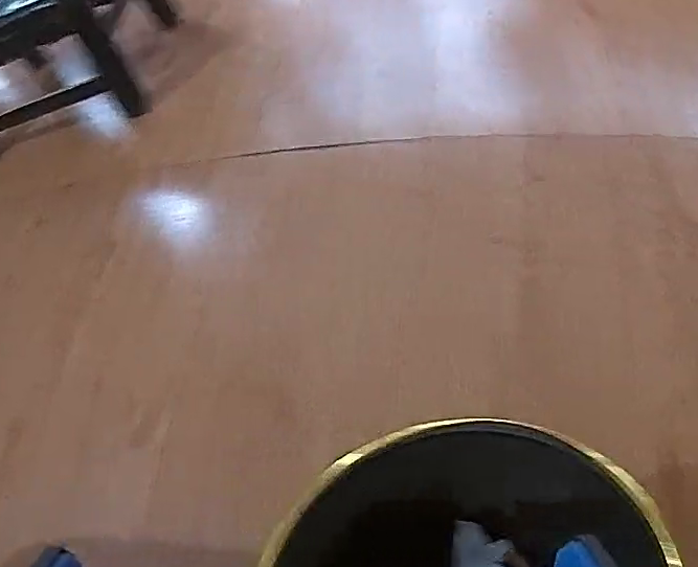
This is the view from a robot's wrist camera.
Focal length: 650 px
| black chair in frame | yes |
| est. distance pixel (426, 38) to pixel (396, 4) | 14 cm |
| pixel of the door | not visible |
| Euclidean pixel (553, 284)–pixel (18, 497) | 70 cm |
